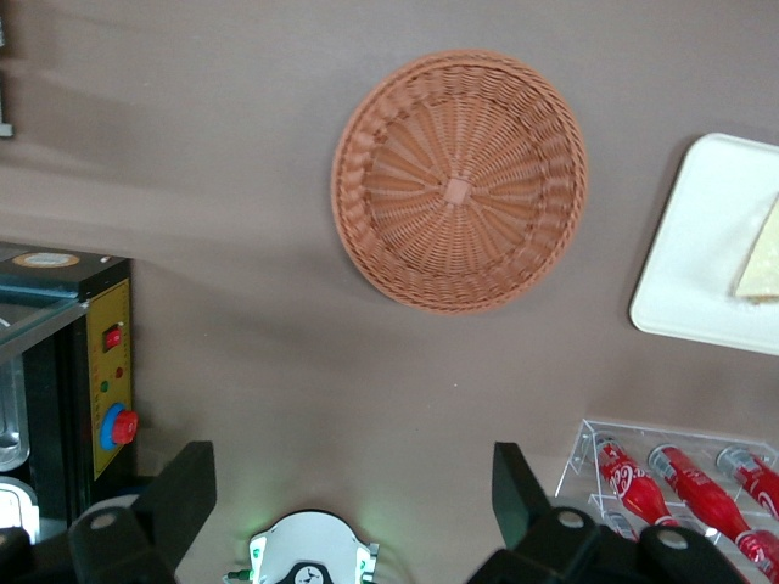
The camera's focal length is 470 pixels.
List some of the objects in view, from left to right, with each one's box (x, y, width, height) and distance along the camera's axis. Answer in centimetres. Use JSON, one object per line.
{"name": "round wicker basket", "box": [332, 51, 255, 263], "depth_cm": 57.4}
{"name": "clear plastic bin", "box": [555, 420, 224, 164], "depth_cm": 72.7}
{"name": "red soda bottle", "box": [594, 434, 84, 92], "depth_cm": 59.4}
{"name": "white rectangular tray", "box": [631, 134, 148, 221], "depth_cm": 60.4}
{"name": "red soda bottle", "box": [649, 445, 130, 139], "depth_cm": 59.9}
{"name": "red soda bottle", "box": [717, 445, 62, 75], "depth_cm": 68.5}

